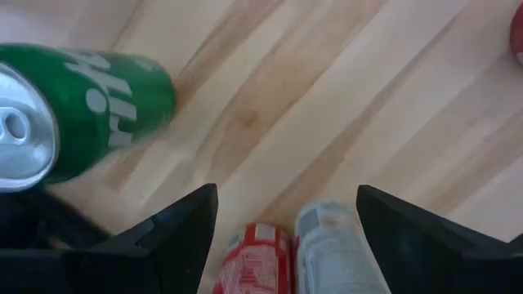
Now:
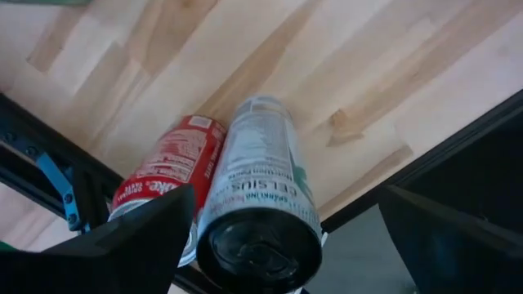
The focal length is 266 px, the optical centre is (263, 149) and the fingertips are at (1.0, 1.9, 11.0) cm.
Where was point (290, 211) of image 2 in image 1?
out of view
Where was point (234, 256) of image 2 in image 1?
out of view
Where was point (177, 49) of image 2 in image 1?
[240, 163]
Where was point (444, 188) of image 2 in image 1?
out of view
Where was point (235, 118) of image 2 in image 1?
[305, 232]
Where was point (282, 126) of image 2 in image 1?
[360, 246]
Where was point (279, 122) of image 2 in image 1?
[355, 243]
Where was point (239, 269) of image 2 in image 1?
out of view
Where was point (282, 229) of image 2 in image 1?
out of view
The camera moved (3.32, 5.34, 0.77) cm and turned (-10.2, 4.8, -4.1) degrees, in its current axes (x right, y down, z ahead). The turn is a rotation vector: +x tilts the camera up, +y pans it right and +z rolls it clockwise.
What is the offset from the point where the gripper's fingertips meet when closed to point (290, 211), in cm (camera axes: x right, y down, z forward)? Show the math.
Same point in image 1: out of view, so can't triangulate
Depth by eye ≈ 11.1 cm
Right of the camera = (x − centre x) × depth / focal length = (290 − 263) × 11.1 / 266 = 1.1 cm
Down from the camera = (y − centre y) × depth / focal length = (211 − 149) × 11.1 / 266 = 2.6 cm
From the fingertips = (right, down, depth) − fingertips = (1.1, 2.6, 11.1) − (1.0, 1.9, 11.0) = (0.1, 0.7, 0.1) cm
Between the fingers? yes
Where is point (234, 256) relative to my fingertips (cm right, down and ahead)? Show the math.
Same point in image 1: out of view, so can't triangulate
Depth by eye ≈ 11.7 cm
Right of the camera = (x − centre x) × depth / focal length = (234 − 263) × 11.7 / 266 = -1.3 cm
Down from the camera = (y − centre y) × depth / focal length = (256 − 149) × 11.7 / 266 = 4.7 cm
From the fingertips = (right, down, depth) − fingertips = (-1.3, 4.7, 11.7) − (1.0, 1.9, 11.0) = (-2.3, 2.8, 0.7) cm
Between the fingers? no
